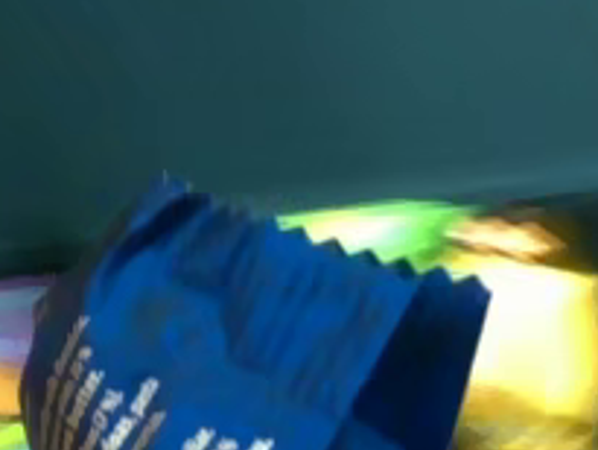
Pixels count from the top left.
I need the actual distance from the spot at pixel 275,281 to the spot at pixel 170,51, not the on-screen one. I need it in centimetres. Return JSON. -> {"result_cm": 13}
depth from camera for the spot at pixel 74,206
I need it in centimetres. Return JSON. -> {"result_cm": 17}
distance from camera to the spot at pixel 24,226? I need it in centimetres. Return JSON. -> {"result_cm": 17}
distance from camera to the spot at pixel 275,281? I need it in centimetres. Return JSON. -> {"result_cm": 8}
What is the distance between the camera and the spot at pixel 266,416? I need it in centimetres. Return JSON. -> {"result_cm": 7}
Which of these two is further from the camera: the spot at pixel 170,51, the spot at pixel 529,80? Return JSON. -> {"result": "spot at pixel 529,80"}
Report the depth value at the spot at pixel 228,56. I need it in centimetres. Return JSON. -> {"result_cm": 20}
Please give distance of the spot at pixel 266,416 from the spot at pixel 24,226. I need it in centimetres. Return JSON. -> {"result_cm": 11}
